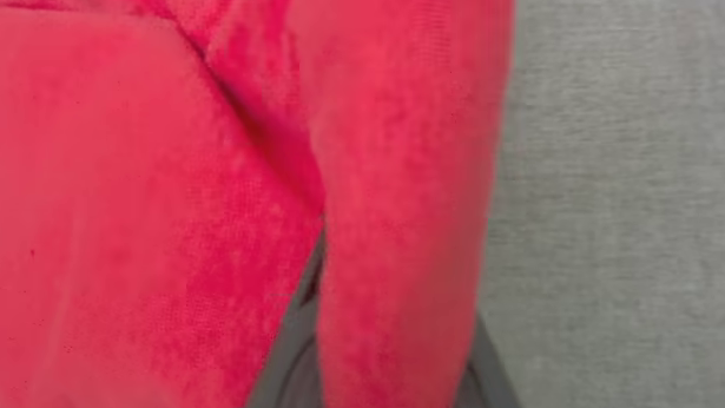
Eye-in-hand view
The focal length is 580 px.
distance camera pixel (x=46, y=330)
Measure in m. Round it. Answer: Looks like 0.16 m.
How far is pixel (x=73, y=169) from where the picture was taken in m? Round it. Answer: Close to 0.16 m.
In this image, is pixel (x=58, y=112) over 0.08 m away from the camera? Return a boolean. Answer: true
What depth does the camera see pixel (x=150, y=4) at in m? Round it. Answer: Its depth is about 0.18 m.
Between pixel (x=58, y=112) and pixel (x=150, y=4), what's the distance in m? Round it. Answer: Somewhere around 0.04 m.
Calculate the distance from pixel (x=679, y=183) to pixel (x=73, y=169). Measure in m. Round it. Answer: Straight line: 0.17 m.
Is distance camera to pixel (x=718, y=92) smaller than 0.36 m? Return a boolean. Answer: true
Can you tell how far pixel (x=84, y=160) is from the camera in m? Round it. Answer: Depth: 0.16 m.
